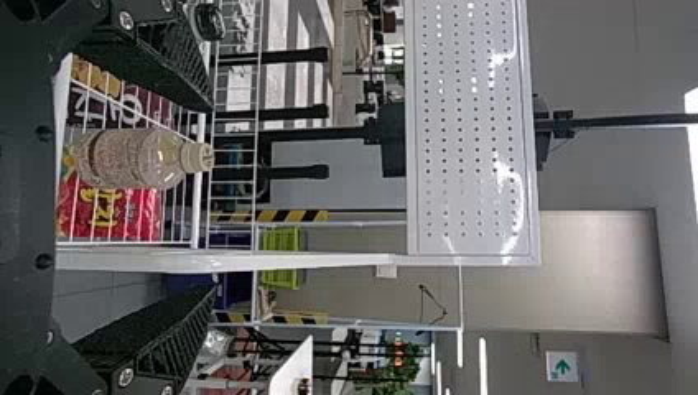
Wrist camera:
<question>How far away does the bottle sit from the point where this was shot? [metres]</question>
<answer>Roughly 0.348 metres.</answer>
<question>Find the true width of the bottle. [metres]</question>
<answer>0.058 metres</answer>
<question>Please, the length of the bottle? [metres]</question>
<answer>0.135 metres or so.</answer>
